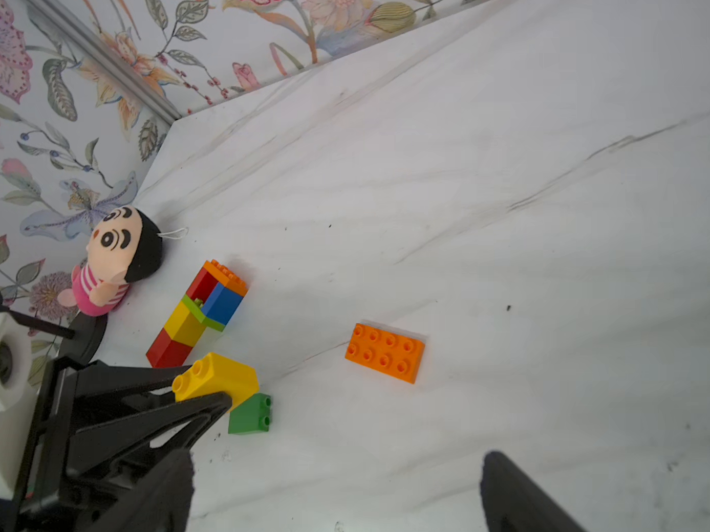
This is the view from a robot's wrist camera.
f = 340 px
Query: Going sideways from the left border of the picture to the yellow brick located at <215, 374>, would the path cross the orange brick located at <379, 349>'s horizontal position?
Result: No
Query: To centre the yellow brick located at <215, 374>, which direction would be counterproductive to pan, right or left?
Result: Right
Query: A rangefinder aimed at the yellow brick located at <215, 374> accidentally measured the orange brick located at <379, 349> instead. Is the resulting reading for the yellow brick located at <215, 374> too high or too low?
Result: Too high
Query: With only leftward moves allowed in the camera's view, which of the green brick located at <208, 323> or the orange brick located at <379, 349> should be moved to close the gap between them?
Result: The orange brick
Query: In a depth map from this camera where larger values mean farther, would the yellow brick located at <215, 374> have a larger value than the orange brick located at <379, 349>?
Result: No
